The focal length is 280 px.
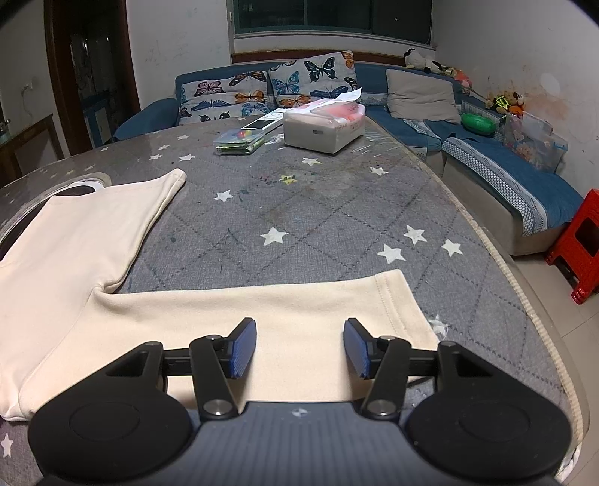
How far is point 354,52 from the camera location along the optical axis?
1880 mm

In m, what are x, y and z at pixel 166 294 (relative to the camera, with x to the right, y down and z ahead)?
(-0.092, 0.025, 0.176)

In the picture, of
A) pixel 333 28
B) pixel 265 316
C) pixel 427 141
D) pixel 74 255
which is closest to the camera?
pixel 265 316

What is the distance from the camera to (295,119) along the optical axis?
35.8 centimetres

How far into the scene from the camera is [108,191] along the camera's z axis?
1.030ft

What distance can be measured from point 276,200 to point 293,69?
1.776 metres

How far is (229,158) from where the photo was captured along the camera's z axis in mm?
370

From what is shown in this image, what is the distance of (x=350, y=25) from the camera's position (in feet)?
6.579

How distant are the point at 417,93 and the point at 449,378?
2.239m

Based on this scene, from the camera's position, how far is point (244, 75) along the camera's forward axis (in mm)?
1571

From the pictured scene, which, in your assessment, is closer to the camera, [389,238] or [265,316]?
[265,316]

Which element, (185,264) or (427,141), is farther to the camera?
(427,141)

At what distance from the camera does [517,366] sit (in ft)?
0.453

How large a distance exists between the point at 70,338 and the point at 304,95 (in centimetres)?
190.3

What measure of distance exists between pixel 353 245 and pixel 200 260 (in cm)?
12.8

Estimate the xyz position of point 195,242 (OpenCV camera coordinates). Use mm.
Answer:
(-92, -14, 236)

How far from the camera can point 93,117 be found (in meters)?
2.253

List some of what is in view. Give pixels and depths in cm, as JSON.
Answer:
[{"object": "star-patterned bench", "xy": [318, 209], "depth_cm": 26.9}]
